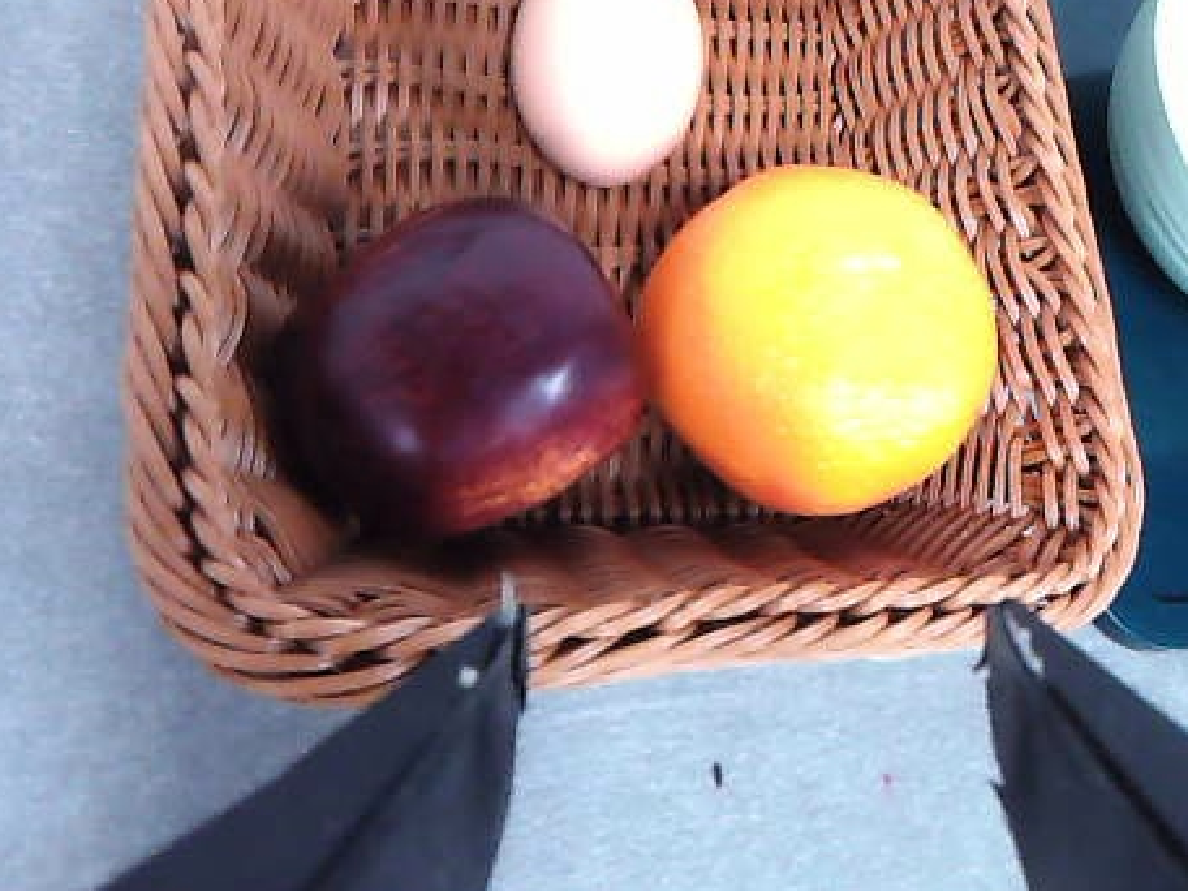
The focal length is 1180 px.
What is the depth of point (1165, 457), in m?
0.34
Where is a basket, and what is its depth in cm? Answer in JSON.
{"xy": [212, 227], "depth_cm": 20.6}
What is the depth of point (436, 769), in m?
0.10
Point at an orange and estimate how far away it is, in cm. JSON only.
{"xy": [819, 339], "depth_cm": 23.6}
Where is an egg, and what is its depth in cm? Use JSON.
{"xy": [608, 58], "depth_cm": 26.4}
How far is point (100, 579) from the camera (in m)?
0.24
